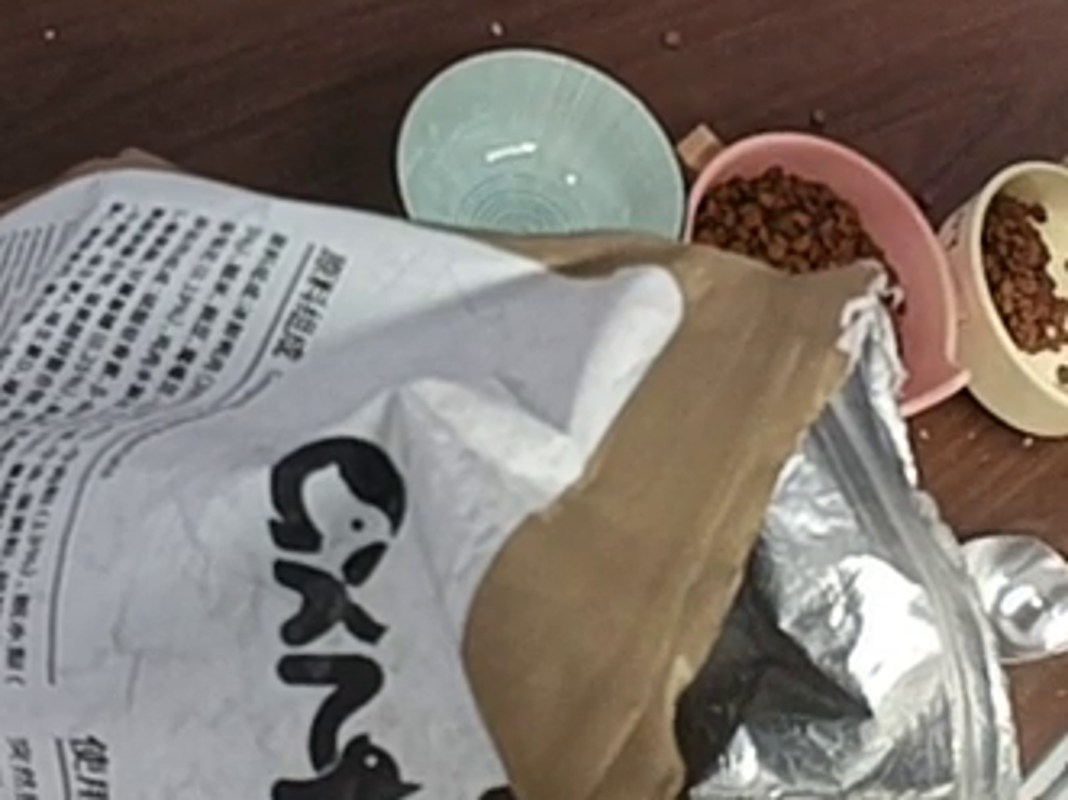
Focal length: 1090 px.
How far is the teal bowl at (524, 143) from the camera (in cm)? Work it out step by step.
Physical span: about 10.6 cm
Opposite edges: (398, 139), (669, 145)
Span in pixels = sqrt((669 - 398)^2 + (145 - 139)^2) = 271 px
Distance from the camera = focal length * physical span / span in pixels = 1090 * 10.6 / 271 = 42.6 cm
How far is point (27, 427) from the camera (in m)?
0.17
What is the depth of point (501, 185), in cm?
42.2
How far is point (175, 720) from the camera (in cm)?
13.0
